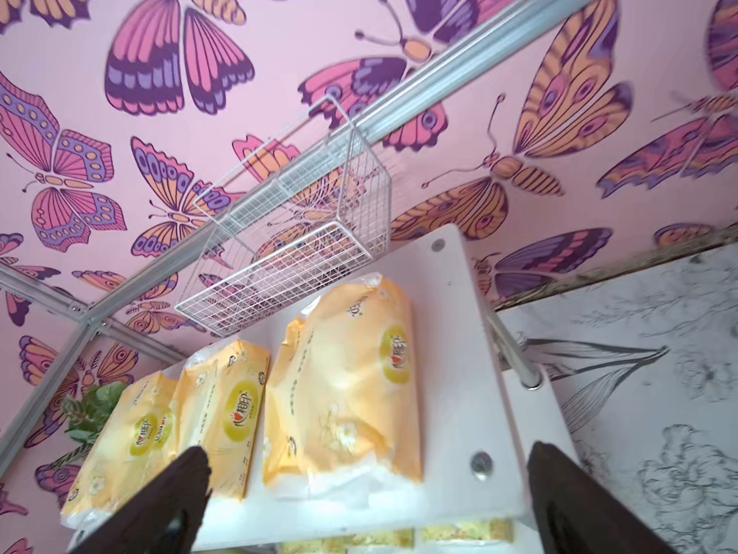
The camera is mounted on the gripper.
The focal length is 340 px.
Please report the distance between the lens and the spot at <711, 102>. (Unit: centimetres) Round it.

It's about 38 cm away.

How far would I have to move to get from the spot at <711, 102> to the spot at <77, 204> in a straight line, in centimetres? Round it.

That's roughly 89 cm.

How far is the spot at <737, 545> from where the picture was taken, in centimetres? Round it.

The spot at <737, 545> sits about 33 cm away.

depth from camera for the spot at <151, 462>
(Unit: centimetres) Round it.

Looks like 31 cm.

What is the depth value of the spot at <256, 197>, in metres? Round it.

0.47 m, roughly.

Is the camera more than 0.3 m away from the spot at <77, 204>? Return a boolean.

True

